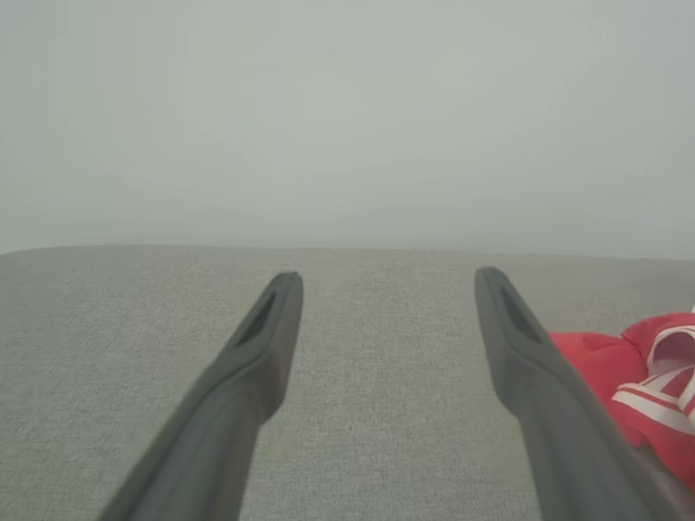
The distance from the camera to the spot at pixel <371, 55> is 544 millimeters.
The spot at pixel <482, 506> lies at roughly 220 millimeters from the camera.
The straight-line distance between the spot at pixel <437, 425> and the spot at pixel <292, 167> is 441 millimeters.
The spot at pixel <437, 425> has a depth from the camera of 264 millimeters.
From the viewpoint of this photo, the spot at pixel <517, 514> is 216 millimeters away.
The real-world distance between the spot at pixel <371, 55> and the spot at pixel <482, 506> is approximately 507 millimeters.
